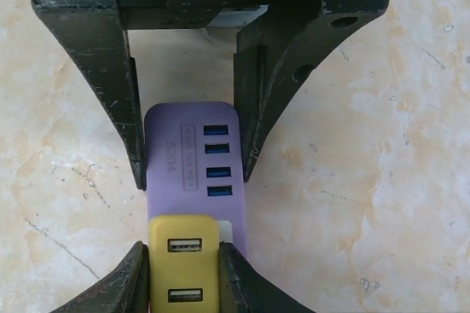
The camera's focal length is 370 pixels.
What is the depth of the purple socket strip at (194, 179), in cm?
18.7
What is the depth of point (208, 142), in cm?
18.6
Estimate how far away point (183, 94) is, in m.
0.220
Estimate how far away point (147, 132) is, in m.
0.185
